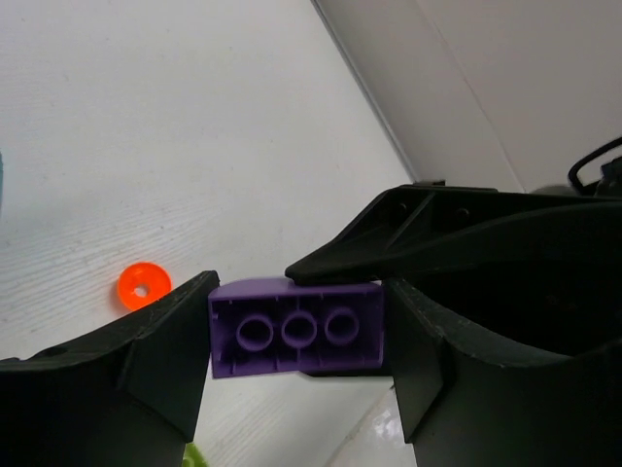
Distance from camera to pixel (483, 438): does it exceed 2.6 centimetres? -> yes
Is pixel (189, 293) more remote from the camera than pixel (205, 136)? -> no
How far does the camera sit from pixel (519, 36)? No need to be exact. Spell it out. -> sixty-one centimetres
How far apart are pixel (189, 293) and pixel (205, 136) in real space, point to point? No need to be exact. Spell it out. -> thirty-nine centimetres
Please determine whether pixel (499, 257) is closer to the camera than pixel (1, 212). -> yes
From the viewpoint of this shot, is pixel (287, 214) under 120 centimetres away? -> yes
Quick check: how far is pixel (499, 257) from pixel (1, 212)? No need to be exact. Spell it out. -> thirty-seven centimetres
